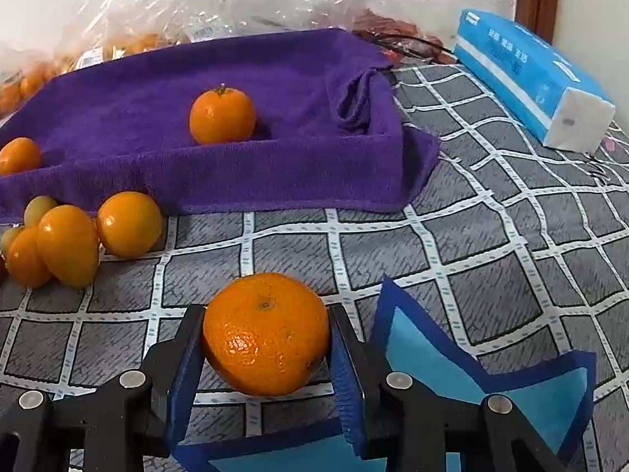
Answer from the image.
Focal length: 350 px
Question: For a 6 cm opening, is the dimpled mandarin @ (265,333) narrow enough?
Answer: Yes.

Question: Is the dimpled mandarin @ (265,333) or is the blue tissue pack @ (535,86) the farther one from the camera?
Answer: The blue tissue pack.

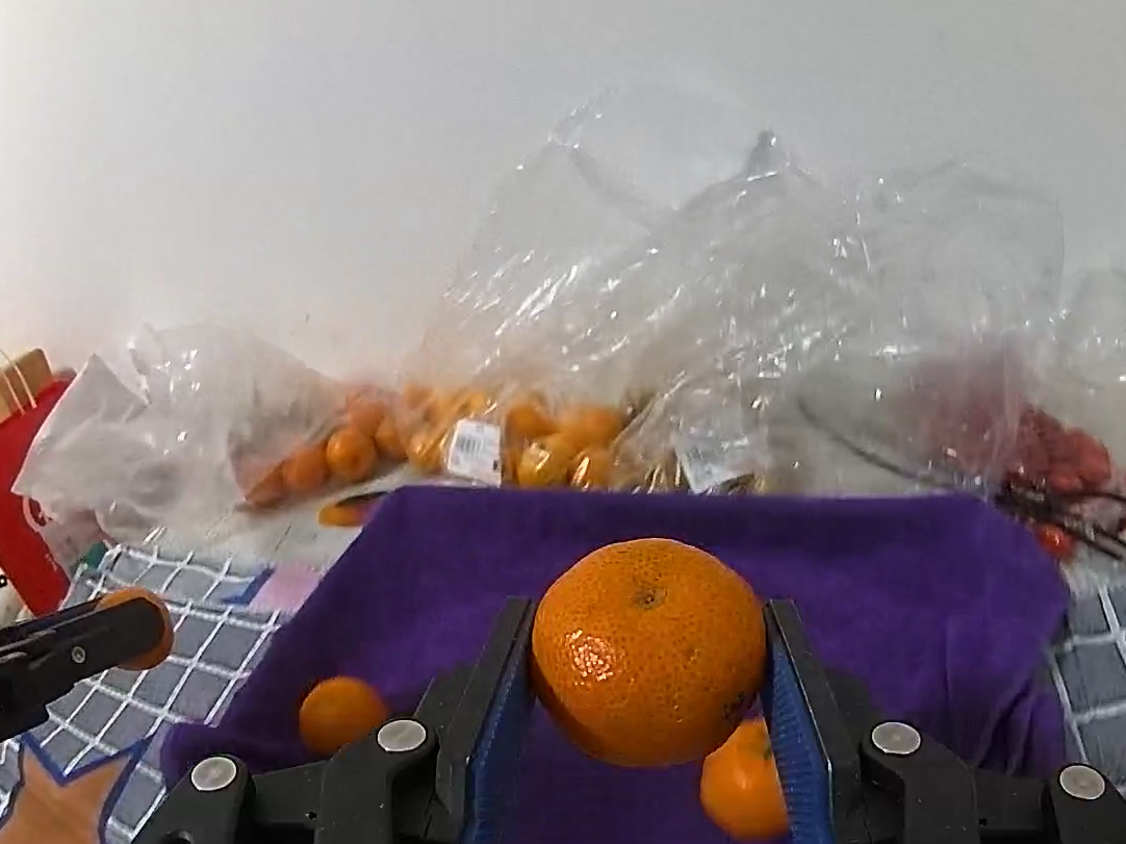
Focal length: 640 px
Question: For a 9 cm opening, is the mandarin @ (648,650) narrow enough?
Answer: Yes.

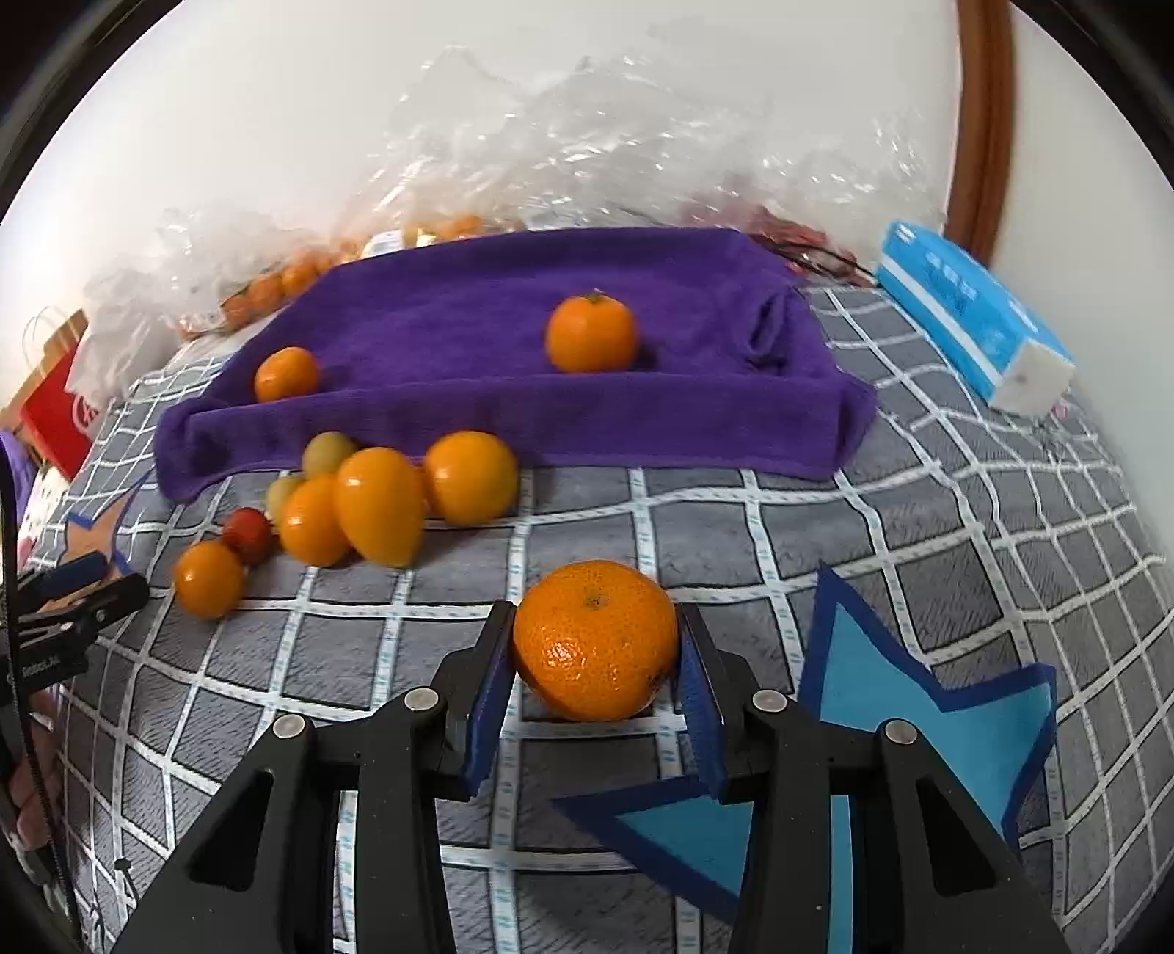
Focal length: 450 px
Question: For a 9 cm opening, is the large mandarin @ (593,638) narrow enough?
Answer: Yes.

